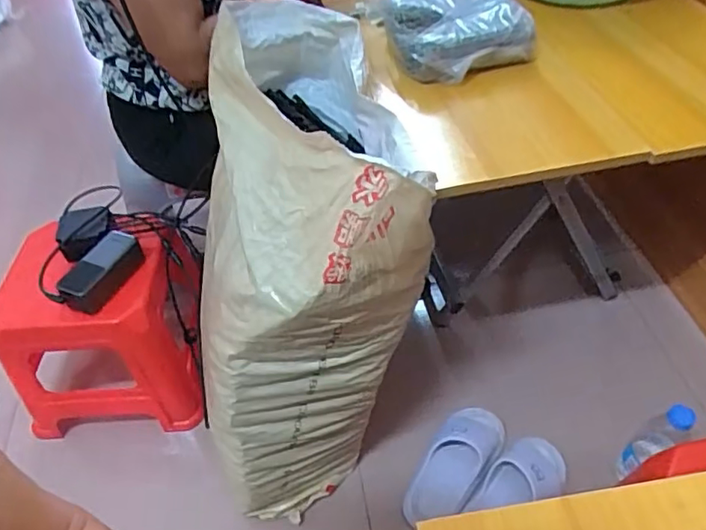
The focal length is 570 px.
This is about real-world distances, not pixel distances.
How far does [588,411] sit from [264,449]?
648 mm

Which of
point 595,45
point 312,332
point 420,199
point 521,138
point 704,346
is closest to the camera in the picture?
point 420,199

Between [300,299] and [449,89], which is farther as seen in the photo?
[449,89]

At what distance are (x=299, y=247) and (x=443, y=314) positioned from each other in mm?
647

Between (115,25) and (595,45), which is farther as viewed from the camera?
(595,45)

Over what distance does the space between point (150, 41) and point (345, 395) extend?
53.3 cm

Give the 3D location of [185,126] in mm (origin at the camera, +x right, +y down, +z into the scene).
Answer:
(-249, -205, 845)

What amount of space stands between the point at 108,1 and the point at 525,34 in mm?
604

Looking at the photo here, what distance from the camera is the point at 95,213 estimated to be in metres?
0.89

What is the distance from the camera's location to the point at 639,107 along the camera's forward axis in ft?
2.81

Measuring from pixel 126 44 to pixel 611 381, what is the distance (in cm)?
102.0

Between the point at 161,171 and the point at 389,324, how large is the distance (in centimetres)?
48.0

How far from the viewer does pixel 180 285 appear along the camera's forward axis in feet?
3.14

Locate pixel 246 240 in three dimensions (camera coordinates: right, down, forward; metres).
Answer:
(-0.114, -0.026, 0.610)

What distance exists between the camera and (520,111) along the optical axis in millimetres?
830

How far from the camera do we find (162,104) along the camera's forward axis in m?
0.84

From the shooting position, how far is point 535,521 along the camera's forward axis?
397 millimetres

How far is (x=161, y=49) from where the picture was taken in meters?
0.77

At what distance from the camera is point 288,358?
2.208 ft

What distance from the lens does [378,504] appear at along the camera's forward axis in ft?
2.96

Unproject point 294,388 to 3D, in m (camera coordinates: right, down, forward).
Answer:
(-0.073, 0.153, 0.715)

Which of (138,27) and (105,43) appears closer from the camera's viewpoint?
(138,27)

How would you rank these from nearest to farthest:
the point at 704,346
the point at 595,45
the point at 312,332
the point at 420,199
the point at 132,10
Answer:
the point at 420,199
the point at 312,332
the point at 132,10
the point at 595,45
the point at 704,346
